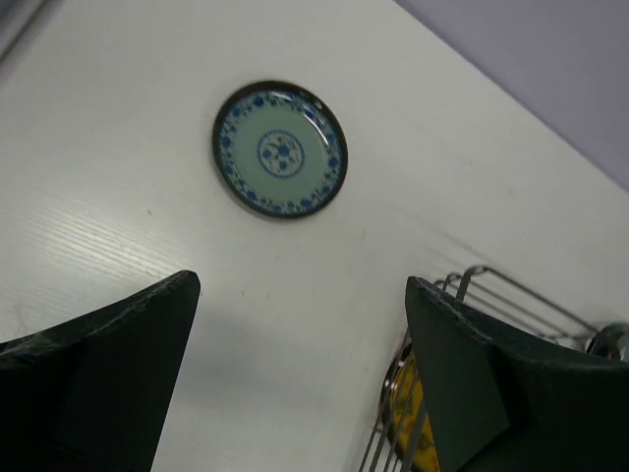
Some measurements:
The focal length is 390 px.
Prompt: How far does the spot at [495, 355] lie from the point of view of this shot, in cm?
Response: 7.5

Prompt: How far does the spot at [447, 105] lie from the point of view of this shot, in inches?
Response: 20.6

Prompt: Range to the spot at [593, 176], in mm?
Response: 647

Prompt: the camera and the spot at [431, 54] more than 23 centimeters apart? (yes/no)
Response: yes

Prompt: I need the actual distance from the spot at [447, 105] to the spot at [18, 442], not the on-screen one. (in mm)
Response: 558

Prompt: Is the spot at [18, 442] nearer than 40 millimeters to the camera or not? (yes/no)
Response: no

